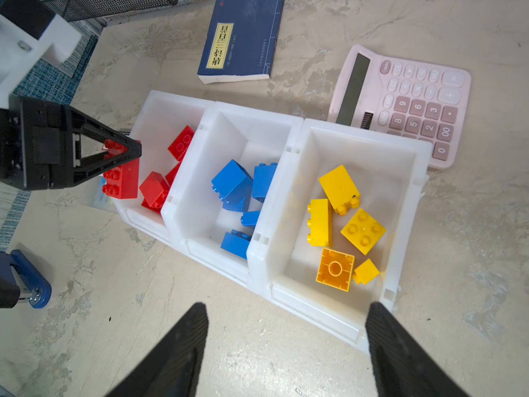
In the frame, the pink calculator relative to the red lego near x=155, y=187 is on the right.
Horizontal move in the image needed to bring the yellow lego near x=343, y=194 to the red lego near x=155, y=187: left.
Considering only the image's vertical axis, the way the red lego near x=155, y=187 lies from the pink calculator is down.
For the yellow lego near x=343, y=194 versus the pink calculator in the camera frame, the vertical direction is down.
